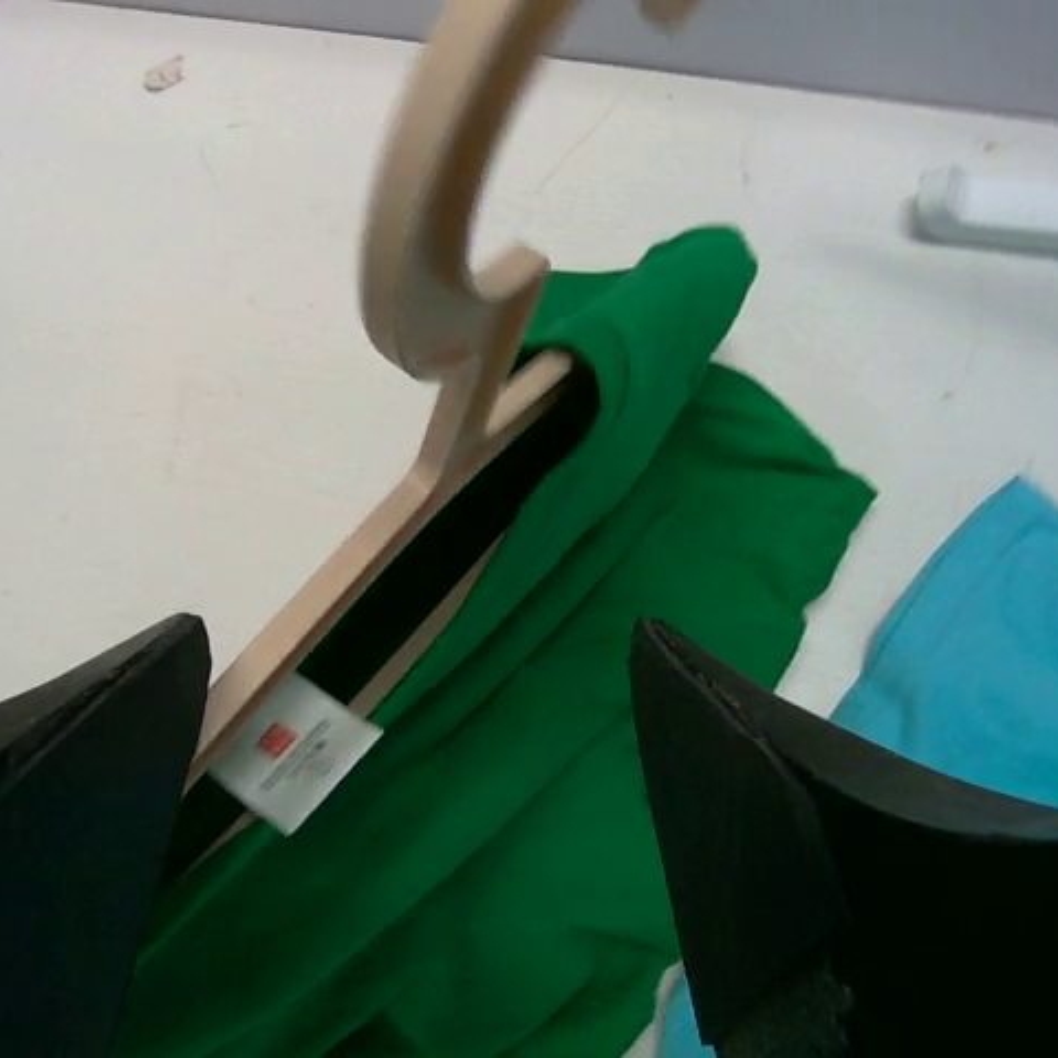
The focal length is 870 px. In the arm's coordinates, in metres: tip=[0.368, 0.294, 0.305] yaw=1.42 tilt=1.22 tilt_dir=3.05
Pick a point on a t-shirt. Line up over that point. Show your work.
T-shirt: pixel (466, 904)
Going straight down, the gripper lands at: (523, 757)
Gap right in the picture ≈ -0.025 m
Gap up in the picture ≈ -0.060 m
Picture right, in the arm's axes = (cos(yaw), sin(yaw)) = (cos(1.42), sin(1.42)) = (0.150, 0.989)
Picture up, in the arm's axes = (-sin(yaw), cos(yaw)) = (-0.989, 0.150)
Move = gap right × picture right + gap up × picture up = -0.025 × (0.150, 0.989) + (-0.060) × (-0.989, 0.150) = (0.056, -0.034) m
New position = tip + move = (0.368, 0.294) + (0.056, -0.034) = (0.424, 0.260) m
Distance to move = √(0.056² + (-0.034)²) = 0.066 m
Lined up before the move (within 0.02 m)? 0.066 ≥ 0.02, so no
